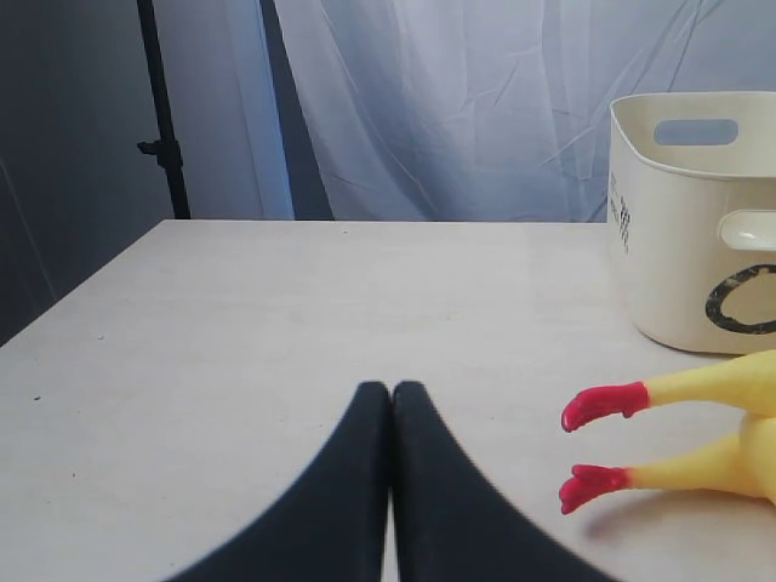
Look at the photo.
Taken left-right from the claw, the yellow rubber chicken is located 18 cm right.
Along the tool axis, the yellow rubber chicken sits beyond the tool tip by 16 cm.
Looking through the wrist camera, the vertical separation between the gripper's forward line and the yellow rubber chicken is 14 cm down.
